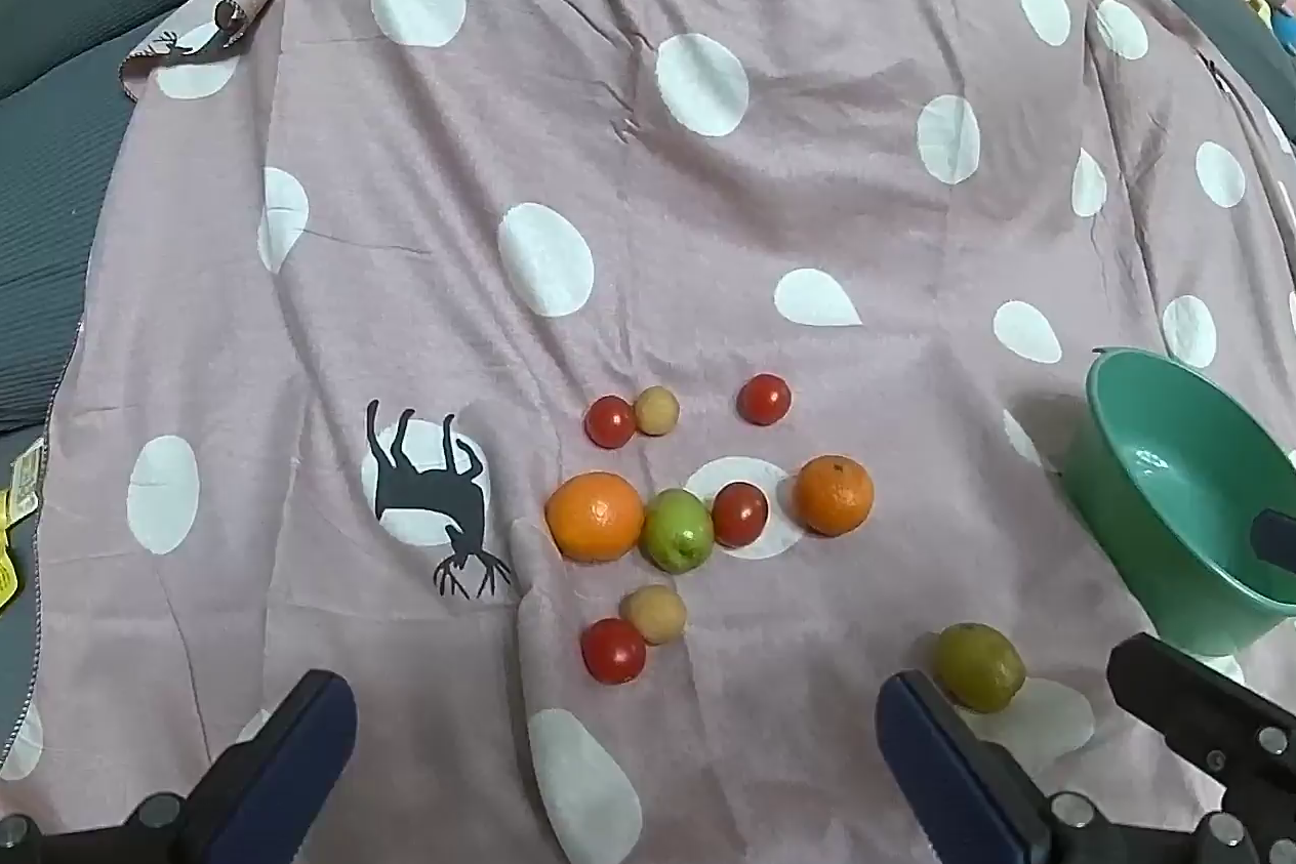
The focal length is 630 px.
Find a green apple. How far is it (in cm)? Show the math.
Pixel: (679, 528)
Opposite edges: (671, 573), (686, 490)
Size in the image = √((686 − 671)² + (573 − 490)²) = 84 px
True size ≈ 4.0 cm
Distance from the camera = focal length × true size / size in the image = 630 × 4.0 / 84 = 30.0 cm
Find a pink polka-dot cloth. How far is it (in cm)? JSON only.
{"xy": [724, 237], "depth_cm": 39.9}
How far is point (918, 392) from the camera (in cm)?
36.1
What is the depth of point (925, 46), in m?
0.322
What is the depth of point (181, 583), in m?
0.281
